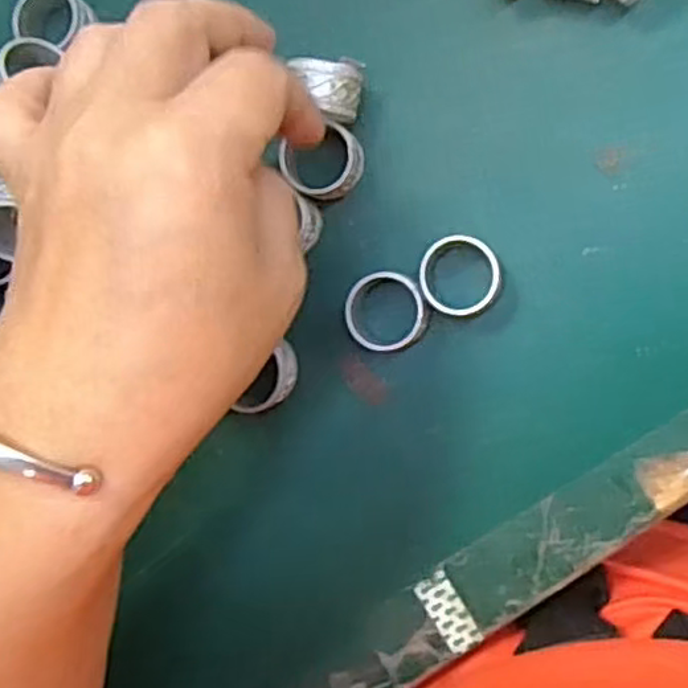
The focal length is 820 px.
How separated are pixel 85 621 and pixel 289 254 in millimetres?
104

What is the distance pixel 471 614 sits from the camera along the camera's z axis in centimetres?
29.9

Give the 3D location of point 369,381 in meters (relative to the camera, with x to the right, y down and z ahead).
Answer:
(0.010, 0.013, 0.303)

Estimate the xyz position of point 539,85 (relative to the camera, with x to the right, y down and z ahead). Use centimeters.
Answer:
(6.9, -9.1, 27.8)

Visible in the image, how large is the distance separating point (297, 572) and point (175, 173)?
0.186 metres

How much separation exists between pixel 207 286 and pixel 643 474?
0.568 ft

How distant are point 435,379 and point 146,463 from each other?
5.06 inches

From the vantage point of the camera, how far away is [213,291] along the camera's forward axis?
7.47 inches

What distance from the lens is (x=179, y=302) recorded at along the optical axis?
18.5 centimetres

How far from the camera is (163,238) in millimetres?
182

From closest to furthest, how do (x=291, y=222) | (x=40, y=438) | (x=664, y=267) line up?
(x=40, y=438)
(x=291, y=222)
(x=664, y=267)

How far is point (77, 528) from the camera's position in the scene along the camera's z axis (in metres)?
0.194

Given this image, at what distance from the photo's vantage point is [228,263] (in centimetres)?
19.1

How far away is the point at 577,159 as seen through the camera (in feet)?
0.912

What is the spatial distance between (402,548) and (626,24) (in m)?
0.203

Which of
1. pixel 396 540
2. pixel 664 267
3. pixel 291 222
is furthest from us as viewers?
pixel 396 540

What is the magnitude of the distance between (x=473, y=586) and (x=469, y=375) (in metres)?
0.075

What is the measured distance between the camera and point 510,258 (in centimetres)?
28.7

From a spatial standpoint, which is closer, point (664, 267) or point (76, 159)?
point (76, 159)

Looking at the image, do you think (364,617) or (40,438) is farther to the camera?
(364,617)

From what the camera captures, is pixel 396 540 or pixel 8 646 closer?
pixel 8 646

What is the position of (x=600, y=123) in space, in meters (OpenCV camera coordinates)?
(0.090, -0.077, 0.276)

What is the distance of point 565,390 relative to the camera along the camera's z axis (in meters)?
0.286
